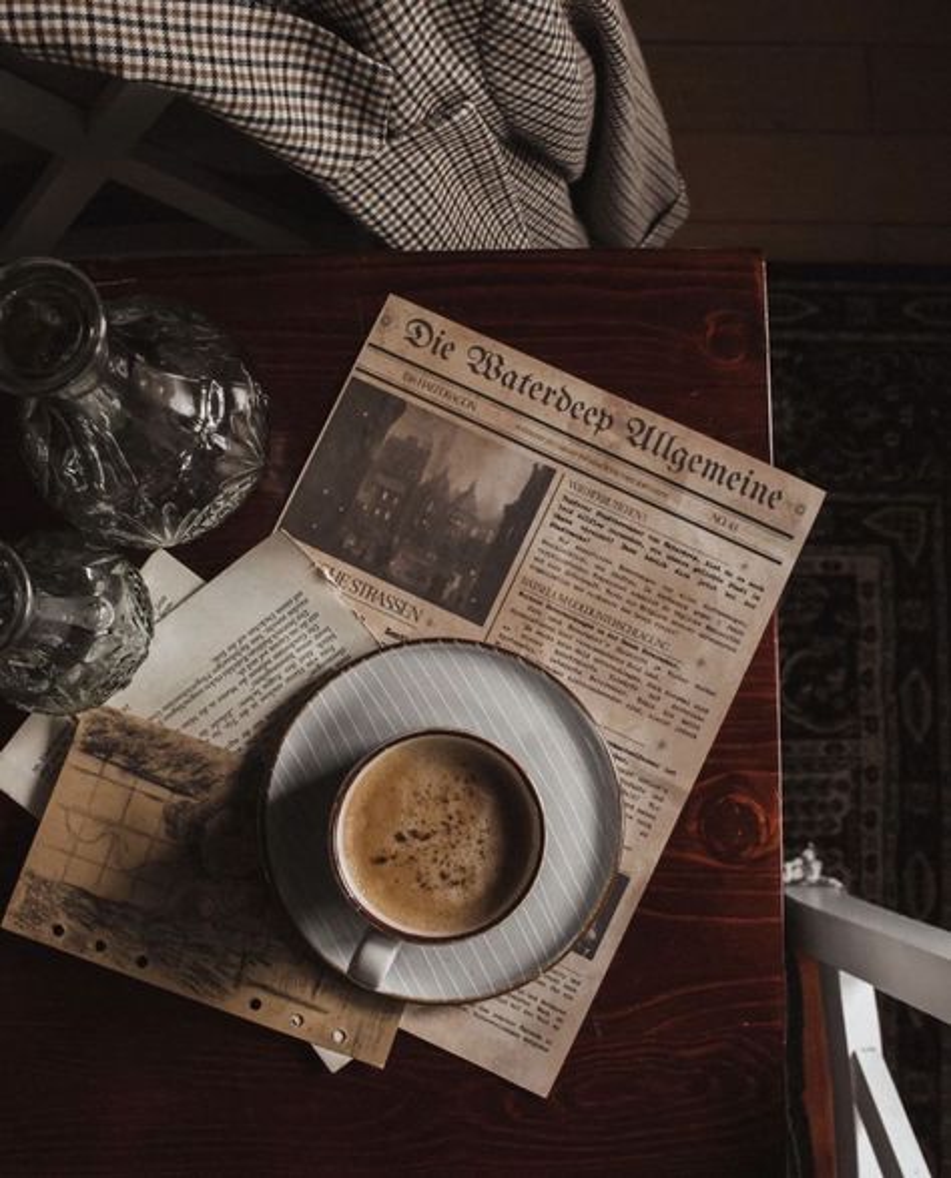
<question>depth from camera for the coffee in cup
Reply in plain English.</question>
<answer>It's roughly 809 millimeters from the lens.</answer>
<question>depth from camera for the newspaper @ (550,586)
Reply in plain English.</question>
<answer>It's roughly 846 millimeters from the lens.</answer>
<question>depth from camera for the ceramic saucer
Reply in plain English.</question>
<answer>It's roughly 830 millimeters from the lens.</answer>
<question>depth from camera for the spot at (362,283)
Reply in plain English.</question>
<answer>It's roughly 847 millimeters from the lens.</answer>
<question>depth from camera for the spot at (115,418)
Reply in plain English.</question>
<answer>It's roughly 762 millimeters from the lens.</answer>
<question>depth from camera for the spot at (699,773)
Reply in plain English.</question>
<answer>It's roughly 837 millimeters from the lens.</answer>
